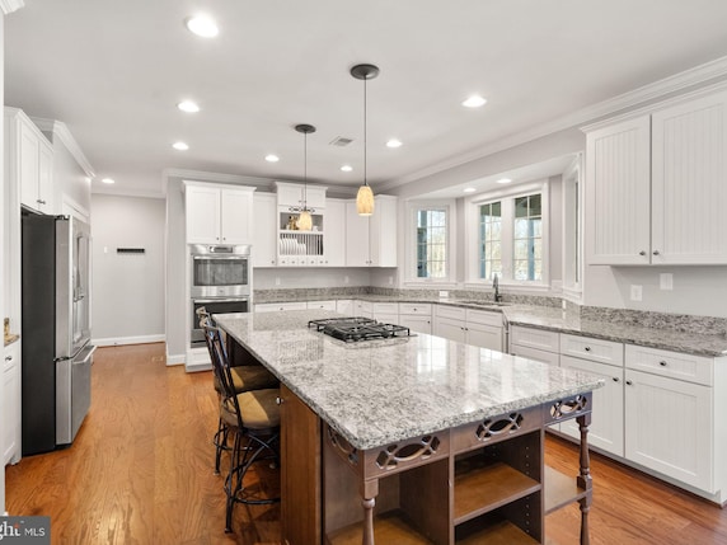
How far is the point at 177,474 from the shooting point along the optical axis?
266 cm

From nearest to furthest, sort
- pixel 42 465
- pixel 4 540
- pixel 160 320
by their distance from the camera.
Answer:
pixel 4 540
pixel 42 465
pixel 160 320

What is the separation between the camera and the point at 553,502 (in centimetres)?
151

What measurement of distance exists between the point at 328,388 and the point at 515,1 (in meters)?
2.01

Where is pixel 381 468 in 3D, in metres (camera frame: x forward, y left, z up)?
(1.10, -0.05, -0.53)

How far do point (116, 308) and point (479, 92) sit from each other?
6838 mm

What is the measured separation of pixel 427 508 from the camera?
1343mm

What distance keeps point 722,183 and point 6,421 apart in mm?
4743

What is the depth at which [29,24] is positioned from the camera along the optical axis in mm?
2176

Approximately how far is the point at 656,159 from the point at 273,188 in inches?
186

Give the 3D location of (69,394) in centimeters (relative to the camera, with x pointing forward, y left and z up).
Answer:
(308, 223, -92)

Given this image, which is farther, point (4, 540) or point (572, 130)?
point (572, 130)

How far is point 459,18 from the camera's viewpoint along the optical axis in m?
2.10

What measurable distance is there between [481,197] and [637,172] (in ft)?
8.45

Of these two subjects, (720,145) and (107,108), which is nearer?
(720,145)

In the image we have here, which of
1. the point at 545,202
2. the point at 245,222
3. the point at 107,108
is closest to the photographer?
the point at 107,108

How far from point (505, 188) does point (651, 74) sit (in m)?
2.23

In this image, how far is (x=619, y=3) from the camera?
1.97 m

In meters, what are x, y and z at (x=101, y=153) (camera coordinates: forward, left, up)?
(4.60, 2.96, 1.35)

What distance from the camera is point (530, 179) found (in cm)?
448

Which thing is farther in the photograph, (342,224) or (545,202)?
(342,224)

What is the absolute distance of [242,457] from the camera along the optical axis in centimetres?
285

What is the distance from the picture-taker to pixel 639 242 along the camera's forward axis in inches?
108
